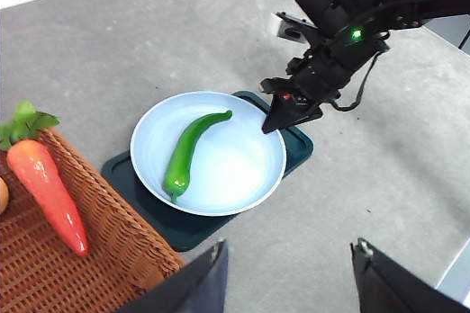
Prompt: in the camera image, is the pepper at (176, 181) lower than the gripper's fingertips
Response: No.

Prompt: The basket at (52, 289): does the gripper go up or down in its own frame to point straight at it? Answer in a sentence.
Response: Move down.

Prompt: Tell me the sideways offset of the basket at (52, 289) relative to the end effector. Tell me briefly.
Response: Maybe 24.2 centimeters to the left.

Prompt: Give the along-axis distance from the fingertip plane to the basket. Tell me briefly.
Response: Around 24.1 centimeters forward.

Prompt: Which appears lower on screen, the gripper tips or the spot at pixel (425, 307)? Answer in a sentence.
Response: The spot at pixel (425, 307) is lower in the 2D image.

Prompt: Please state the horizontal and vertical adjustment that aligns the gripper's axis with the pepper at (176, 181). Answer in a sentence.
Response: The gripper should go 14.6 centimeters to the left and 12.0 centimeters down.

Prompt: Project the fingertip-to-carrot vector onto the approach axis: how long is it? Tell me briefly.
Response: Approximately 30.2 centimeters.

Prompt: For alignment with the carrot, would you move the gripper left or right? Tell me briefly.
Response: Left, as far as I can tell.

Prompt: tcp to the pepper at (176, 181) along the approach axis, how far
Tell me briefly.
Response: 36.8 centimeters or so.

